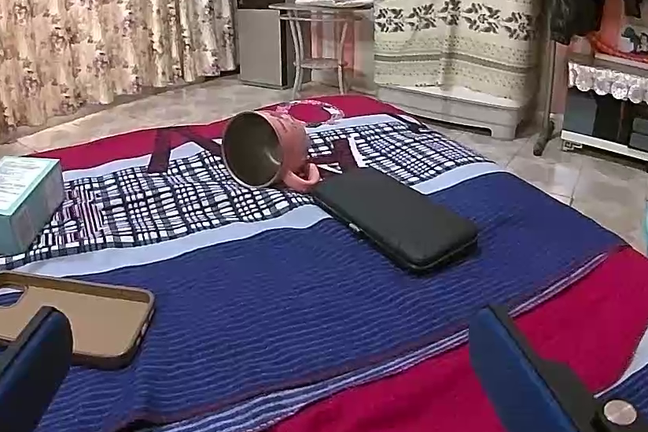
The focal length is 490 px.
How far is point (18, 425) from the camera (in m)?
0.077
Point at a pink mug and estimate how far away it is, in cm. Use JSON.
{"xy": [265, 148], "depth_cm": 49.3}
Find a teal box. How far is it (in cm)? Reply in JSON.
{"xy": [2, 212], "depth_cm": 37.7}
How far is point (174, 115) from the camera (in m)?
2.576
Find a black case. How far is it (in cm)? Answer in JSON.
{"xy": [414, 230], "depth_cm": 39.2}
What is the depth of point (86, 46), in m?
2.533
